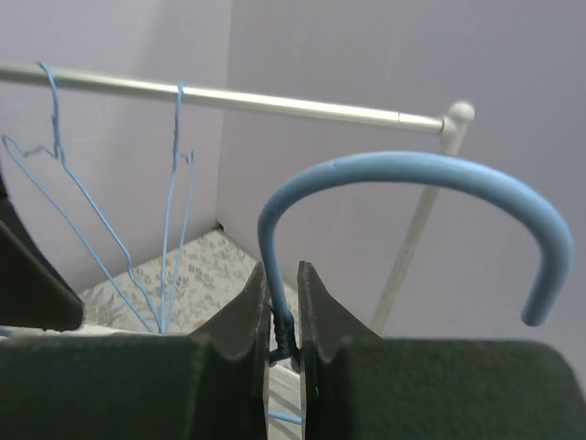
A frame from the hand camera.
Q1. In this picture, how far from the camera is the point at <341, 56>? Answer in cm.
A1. 70.0 centimeters

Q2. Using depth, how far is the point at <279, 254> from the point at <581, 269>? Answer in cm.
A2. 64.3 centimeters

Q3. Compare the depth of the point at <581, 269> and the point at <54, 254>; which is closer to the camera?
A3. the point at <581, 269>

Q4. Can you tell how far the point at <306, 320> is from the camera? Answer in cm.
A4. 8.7 centimeters

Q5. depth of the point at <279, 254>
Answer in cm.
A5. 100.3 centimeters

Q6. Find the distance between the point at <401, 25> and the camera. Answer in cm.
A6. 61.7 centimeters

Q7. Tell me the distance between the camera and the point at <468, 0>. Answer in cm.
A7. 54.9 centimeters

